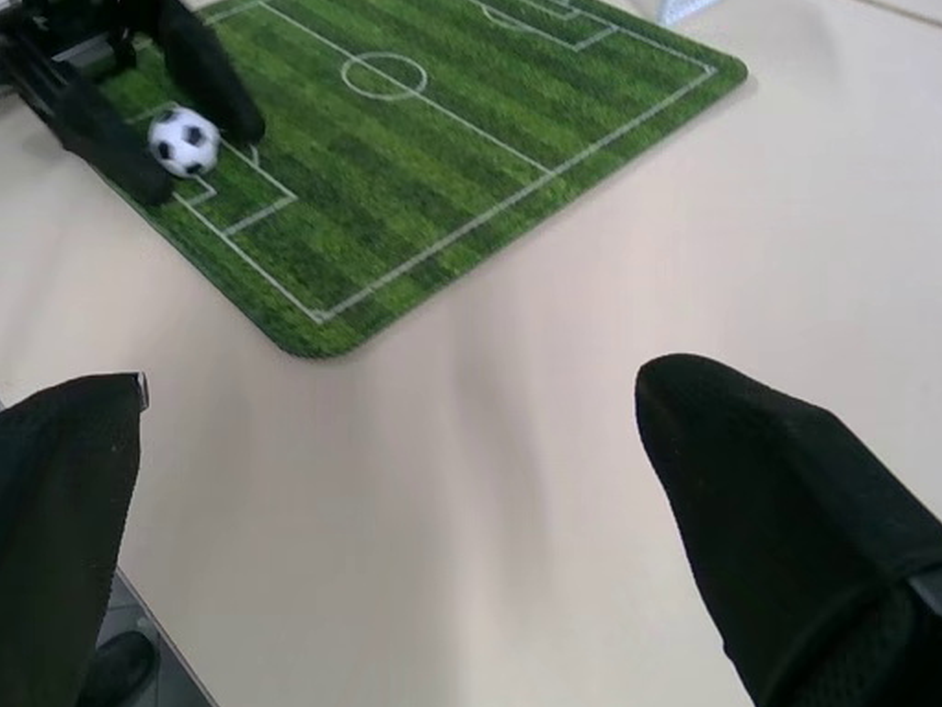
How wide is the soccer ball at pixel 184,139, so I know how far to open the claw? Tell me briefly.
roughly 24 millimeters
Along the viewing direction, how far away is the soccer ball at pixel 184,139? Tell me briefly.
Estimated at 251 millimeters.
